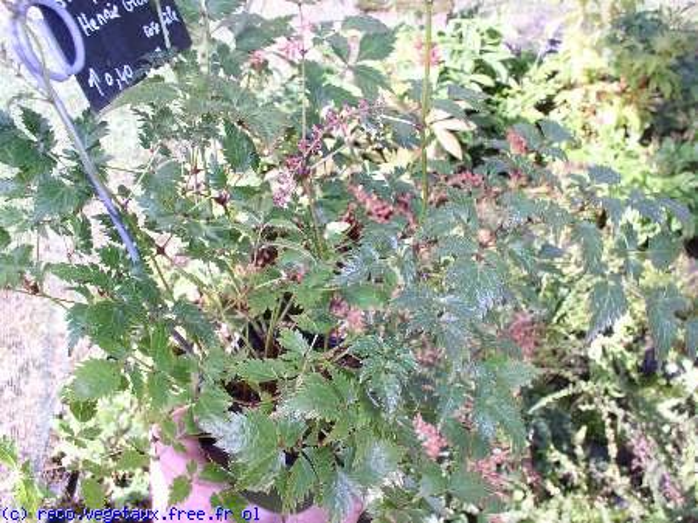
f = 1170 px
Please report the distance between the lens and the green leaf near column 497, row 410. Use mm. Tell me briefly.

898 mm.

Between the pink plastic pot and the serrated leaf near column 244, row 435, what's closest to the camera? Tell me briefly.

I'd say the serrated leaf.

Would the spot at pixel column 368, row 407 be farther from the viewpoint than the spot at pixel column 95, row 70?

no

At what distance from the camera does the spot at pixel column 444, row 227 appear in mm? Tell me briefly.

914 mm.

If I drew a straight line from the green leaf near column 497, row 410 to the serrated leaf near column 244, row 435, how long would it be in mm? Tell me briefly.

Just about 199 mm.

